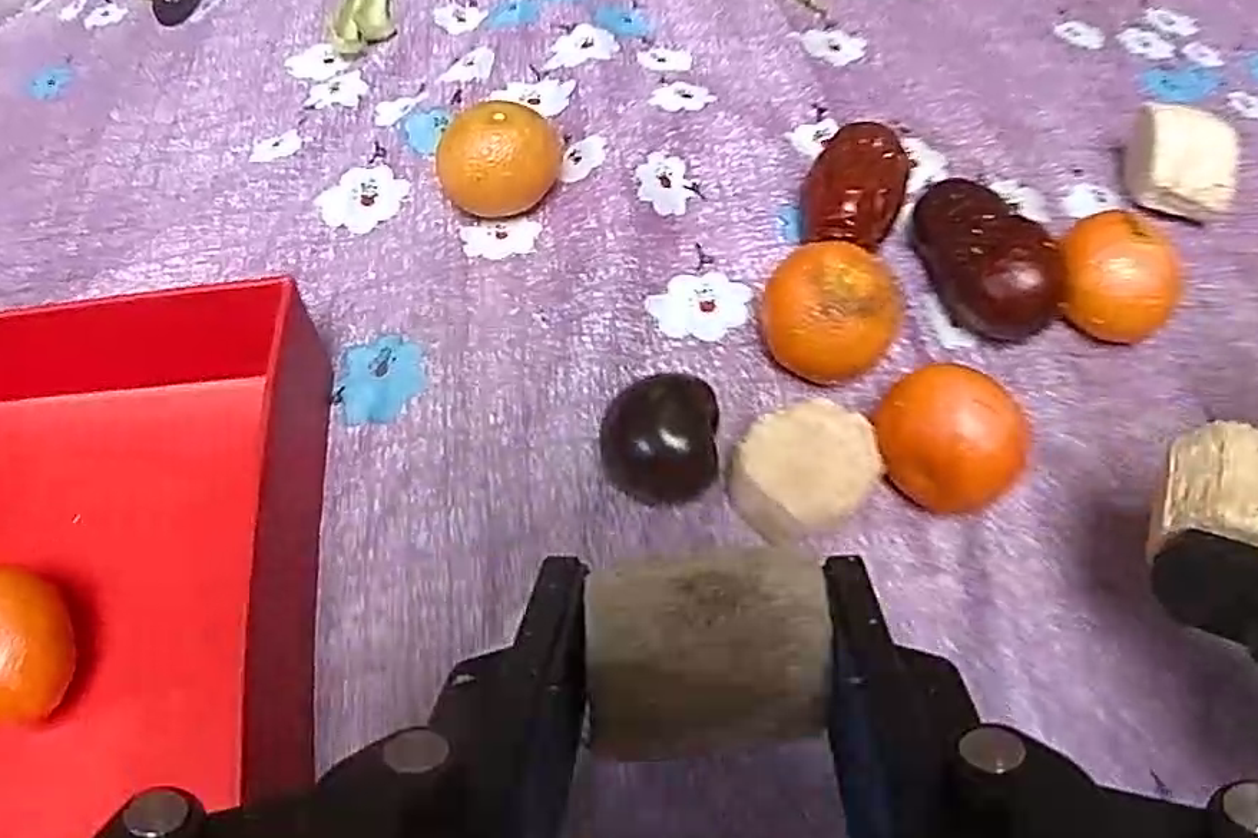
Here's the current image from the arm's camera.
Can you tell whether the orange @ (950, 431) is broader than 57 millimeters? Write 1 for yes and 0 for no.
0
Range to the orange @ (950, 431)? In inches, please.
about 6.8 inches
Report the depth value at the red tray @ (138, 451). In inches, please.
about 7.3 inches
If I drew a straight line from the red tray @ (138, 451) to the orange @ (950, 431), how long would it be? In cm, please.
about 19.0 centimeters
